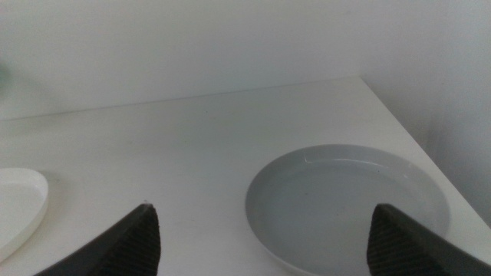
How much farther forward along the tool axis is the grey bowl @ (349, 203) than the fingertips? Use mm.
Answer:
About 213 mm
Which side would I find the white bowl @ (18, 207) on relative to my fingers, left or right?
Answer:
Left
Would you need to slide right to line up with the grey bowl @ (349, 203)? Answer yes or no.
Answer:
Yes
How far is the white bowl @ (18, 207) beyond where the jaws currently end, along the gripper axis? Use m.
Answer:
About 0.248 m
